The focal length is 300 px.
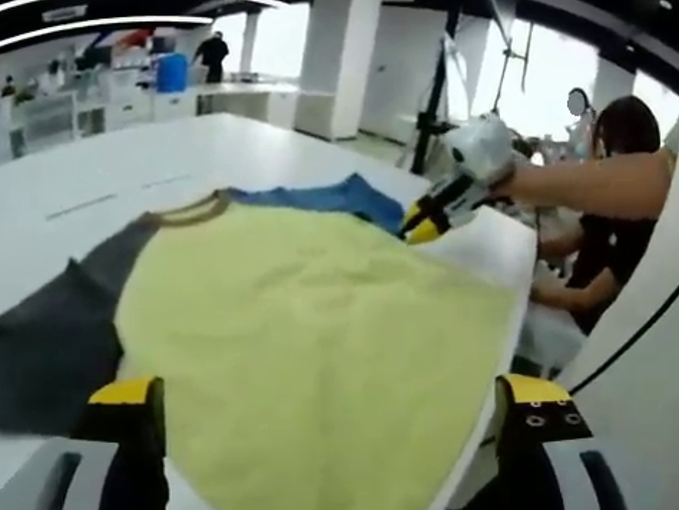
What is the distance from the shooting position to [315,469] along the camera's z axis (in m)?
0.155

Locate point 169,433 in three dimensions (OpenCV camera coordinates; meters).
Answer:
(-0.109, 0.116, 0.150)

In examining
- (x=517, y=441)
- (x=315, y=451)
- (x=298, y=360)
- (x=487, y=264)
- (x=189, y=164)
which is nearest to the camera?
(x=517, y=441)

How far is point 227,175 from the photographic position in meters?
0.520

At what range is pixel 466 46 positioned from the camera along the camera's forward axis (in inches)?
136.45

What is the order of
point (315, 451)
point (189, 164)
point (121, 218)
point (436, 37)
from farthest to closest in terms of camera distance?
point (436, 37)
point (189, 164)
point (121, 218)
point (315, 451)

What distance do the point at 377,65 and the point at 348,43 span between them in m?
1.073

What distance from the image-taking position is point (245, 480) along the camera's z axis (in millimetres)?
138

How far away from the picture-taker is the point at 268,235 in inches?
14.40

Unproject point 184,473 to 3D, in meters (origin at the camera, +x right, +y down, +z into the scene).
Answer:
(-0.093, 0.133, 0.131)

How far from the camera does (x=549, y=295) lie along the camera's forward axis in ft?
2.252

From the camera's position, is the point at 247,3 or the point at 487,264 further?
the point at 247,3

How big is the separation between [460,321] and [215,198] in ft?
1.215

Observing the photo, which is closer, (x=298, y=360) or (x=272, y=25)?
(x=298, y=360)

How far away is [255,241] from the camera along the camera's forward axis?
351mm

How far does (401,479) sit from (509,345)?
0.619 feet

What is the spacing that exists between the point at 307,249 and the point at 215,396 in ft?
0.677

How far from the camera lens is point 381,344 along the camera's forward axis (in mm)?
256

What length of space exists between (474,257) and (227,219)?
354 mm

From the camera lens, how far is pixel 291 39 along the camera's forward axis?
4.486m

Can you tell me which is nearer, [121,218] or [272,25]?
[121,218]

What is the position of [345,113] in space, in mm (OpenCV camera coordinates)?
(107, -2068, 4136)

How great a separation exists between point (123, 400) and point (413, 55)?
520.0 cm
